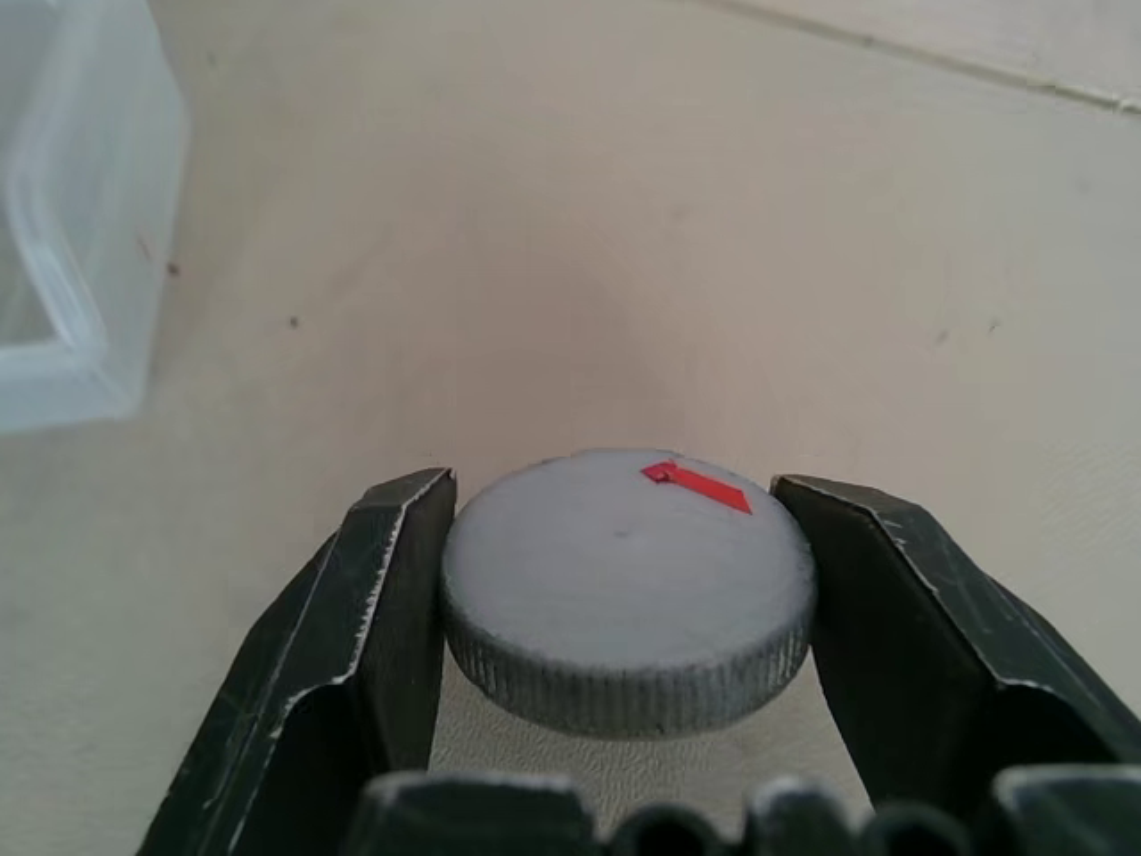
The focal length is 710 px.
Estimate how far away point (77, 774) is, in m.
0.10
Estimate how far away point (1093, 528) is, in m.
0.13
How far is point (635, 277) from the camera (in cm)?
15.9
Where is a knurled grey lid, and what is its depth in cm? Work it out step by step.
Position in the image: (628, 591)
Edges: (444, 594), (815, 594)
Span in pixels = 815 - 444 = 371 px
True span ≈ 4.2 cm
Depth = focal length · true span / span in pixels = 710 · 4.2 / 371 = 8.0 cm
